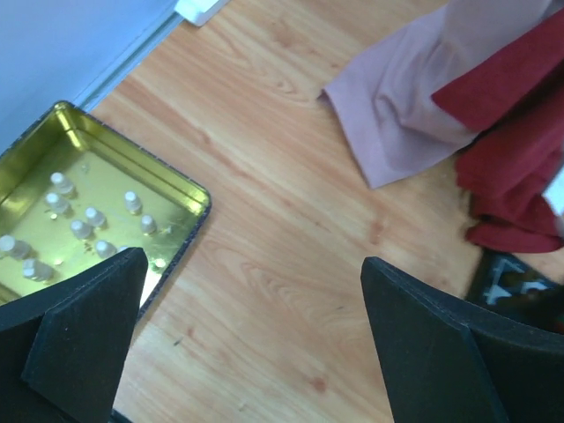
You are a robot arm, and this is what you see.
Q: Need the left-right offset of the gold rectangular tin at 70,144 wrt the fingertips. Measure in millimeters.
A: Probably 187 mm left.
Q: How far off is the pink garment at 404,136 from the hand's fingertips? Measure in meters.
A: roughly 0.337 m
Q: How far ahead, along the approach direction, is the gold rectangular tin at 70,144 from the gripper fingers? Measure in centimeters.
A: Looks like 21.0 cm.
